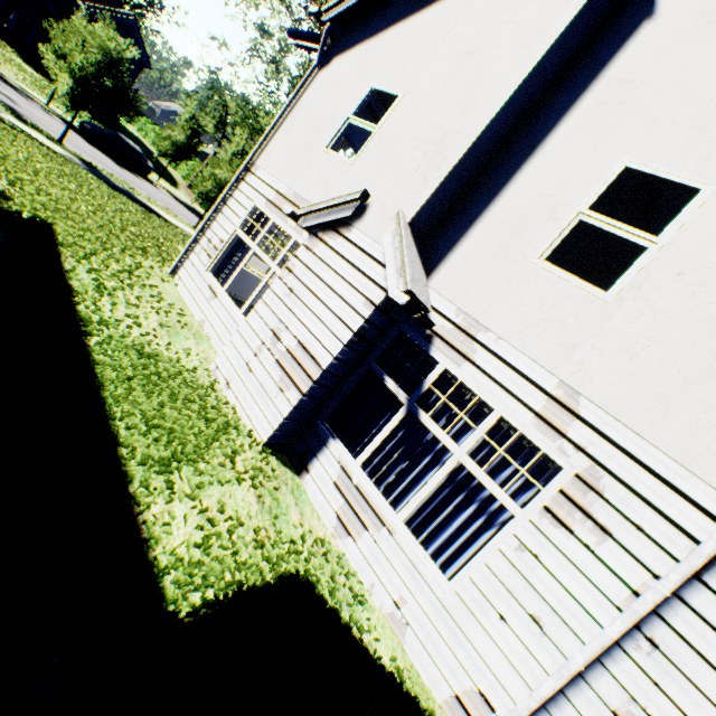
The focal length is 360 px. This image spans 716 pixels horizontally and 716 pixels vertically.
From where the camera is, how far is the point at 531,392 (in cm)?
418

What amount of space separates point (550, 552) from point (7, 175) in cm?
1219

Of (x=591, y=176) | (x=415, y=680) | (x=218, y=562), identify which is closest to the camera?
(x=218, y=562)

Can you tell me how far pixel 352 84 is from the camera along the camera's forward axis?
7.37m

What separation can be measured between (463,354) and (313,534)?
3075mm

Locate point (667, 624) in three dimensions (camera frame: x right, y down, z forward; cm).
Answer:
(272, 234, 314)

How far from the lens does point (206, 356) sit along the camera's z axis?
22.2 ft

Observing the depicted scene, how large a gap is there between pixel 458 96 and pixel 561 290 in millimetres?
3186

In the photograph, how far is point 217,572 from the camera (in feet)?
10.1

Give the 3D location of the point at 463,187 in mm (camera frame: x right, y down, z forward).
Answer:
(1541, -2487, 5219)

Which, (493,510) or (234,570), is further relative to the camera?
(493,510)

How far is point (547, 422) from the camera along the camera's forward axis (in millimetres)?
4012

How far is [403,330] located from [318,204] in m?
2.49

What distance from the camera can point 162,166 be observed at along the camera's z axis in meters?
40.0

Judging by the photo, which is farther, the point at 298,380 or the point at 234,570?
the point at 298,380

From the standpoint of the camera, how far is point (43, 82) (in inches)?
1188

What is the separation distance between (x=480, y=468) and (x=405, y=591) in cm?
174

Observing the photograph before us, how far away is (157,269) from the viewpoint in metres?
8.73

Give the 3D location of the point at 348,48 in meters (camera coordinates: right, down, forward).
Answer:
(-0.21, -6.71, 7.77)

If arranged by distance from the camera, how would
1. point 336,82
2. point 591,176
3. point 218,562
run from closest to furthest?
1. point 218,562
2. point 591,176
3. point 336,82

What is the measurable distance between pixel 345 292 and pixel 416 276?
107cm

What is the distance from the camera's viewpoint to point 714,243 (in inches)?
145

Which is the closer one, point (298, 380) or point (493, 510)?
point (493, 510)
